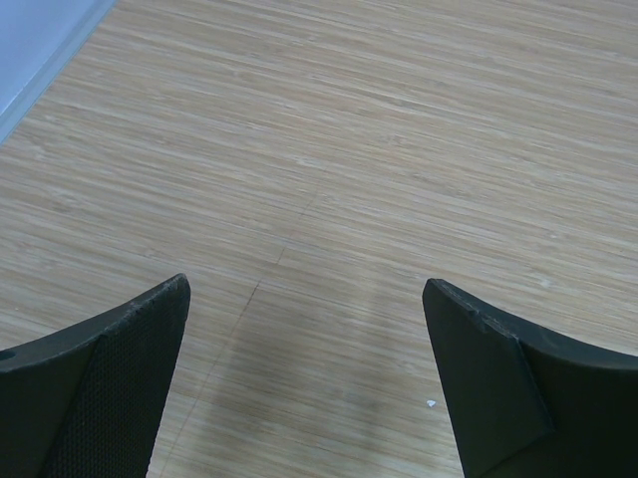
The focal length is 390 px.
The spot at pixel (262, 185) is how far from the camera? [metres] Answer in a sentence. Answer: From the lens, the spot at pixel (262, 185) is about 0.237 m away.
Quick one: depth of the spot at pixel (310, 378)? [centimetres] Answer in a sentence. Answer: The estimated depth of the spot at pixel (310, 378) from the camera is 19.0 cm.
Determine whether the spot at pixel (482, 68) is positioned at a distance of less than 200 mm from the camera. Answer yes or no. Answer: No
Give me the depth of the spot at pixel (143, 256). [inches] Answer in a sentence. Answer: The camera is separated from the spot at pixel (143, 256) by 8.4 in.
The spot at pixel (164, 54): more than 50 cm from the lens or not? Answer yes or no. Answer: No
